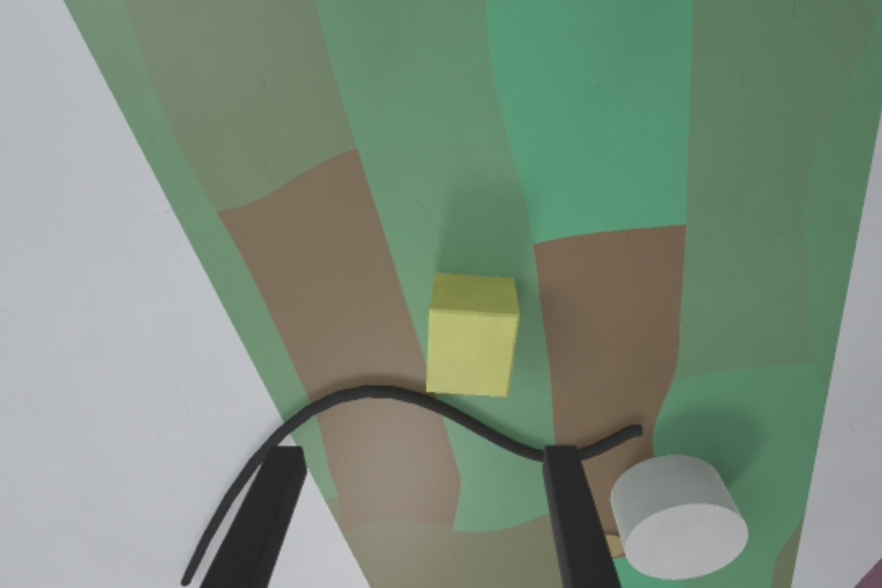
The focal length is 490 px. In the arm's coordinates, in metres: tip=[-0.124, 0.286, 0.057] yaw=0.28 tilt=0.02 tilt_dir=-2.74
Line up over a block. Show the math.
Block: at (471, 334)
Going straight down, the gripper lands at: (436, 357)
Offset right in the picture: about 0.013 m
Offset up in the picture: about 0.010 m
Picture right, in the arm's axes = (cos(yaw), sin(yaw)) = (cos(0.28), sin(0.28)) = (0.961, 0.276)
Picture up, in the arm's axes = (-sin(yaw), cos(yaw)) = (-0.276, 0.961)
Move = offset right * picture right + offset up * picture up = 0.013 * (0.961, 0.276) + 0.010 * (-0.276, 0.961) = (0.010, 0.013) m
Target = tip + move = (-0.124, 0.286) + (0.010, 0.013) = (-0.114, 0.299) m
Distance to move = sqrt(0.010^2 + 0.013^2) = 0.016 m
Lined up to begin with (within 0.02 m)? 0.016 < 0.02, so yes
